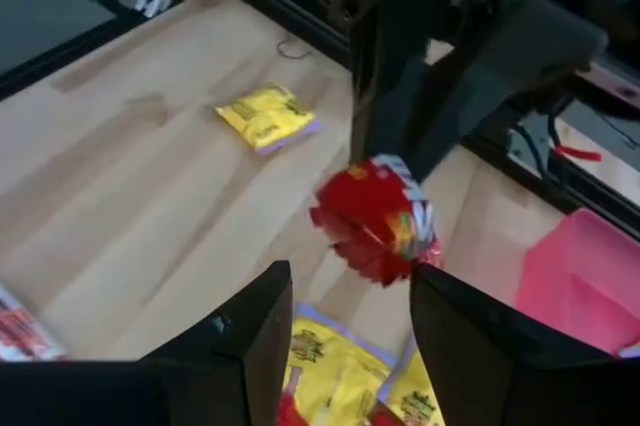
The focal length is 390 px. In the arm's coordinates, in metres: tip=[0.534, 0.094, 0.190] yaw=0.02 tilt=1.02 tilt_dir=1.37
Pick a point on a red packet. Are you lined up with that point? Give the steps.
Red packet: pixel (371, 213)
Going straight down, the gripper lands at: (360, 282)
Gap right in the picture ~ -0.003 m
Gap up in the picture ~ 0.013 m
Picture right, in the arm's axes = (cos(yaw), sin(yaw)) = (cos(0.02), sin(0.02)) = (1.000, 0.020)
Picture up, in the arm's axes = (-sin(yaw), cos(yaw)) = (-0.020, 1.000)
Move = gap right * picture right + gap up * picture up = -0.003 * (1.000, 0.020) + 0.013 * (-0.020, 1.000) = (-0.003, 0.013) m
Target = tip + move = (0.534, 0.094) + (-0.003, 0.013) = (0.531, 0.107) m
Length of the move = sqrt((-0.003)**2 + 0.013**2) = 0.013 m
Lined up (within 0.02 m)? 0.013 < 0.02, so yes
